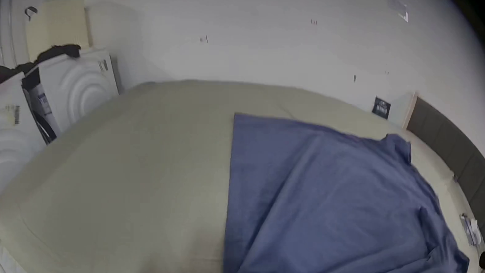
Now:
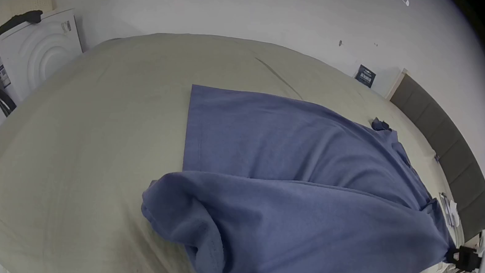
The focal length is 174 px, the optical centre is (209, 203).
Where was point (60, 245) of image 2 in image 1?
out of view
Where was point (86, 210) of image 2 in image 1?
[135, 248]
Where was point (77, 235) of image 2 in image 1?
[125, 270]
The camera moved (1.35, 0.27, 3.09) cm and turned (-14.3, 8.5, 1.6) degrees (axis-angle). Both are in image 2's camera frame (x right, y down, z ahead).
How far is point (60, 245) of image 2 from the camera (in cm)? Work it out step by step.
Same point in image 1: out of view, so can't triangulate
Depth by eye: about 13.4 cm
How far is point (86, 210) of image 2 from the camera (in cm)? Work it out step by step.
Same point in image 1: (135, 248)
Lens distortion: too large to triangulate
Depth by eye: about 15.6 cm
